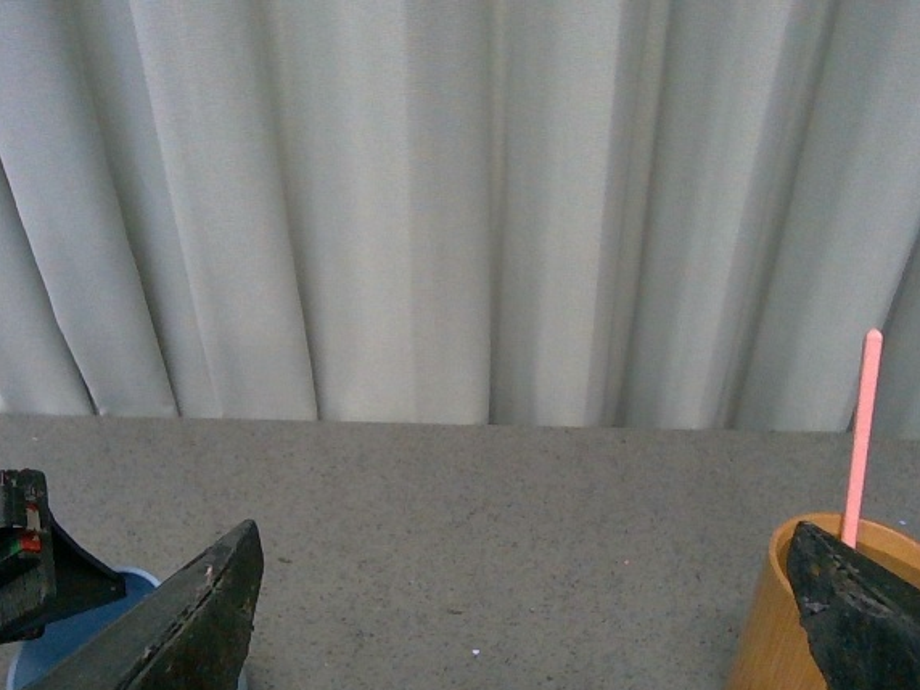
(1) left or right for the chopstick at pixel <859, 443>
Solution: To line up with the chopstick at pixel <859, 443>, the gripper must shift right.
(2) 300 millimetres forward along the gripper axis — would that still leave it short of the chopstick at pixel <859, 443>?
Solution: No
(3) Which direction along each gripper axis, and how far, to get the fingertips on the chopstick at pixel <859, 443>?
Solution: In the end effector's frame, the offset from the fingertips to the chopstick at pixel <859, 443> is 189 millimetres to the right, 109 millimetres down and 186 millimetres forward.
